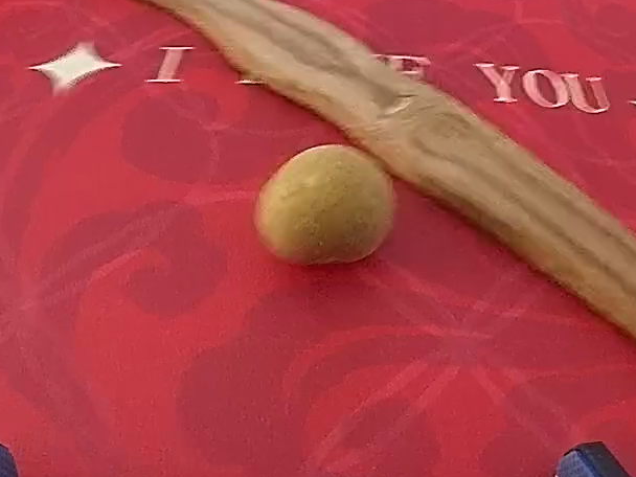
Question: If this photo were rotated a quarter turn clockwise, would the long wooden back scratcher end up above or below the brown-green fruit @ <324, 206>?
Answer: below

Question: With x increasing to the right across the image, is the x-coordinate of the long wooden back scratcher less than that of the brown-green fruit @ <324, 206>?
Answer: no

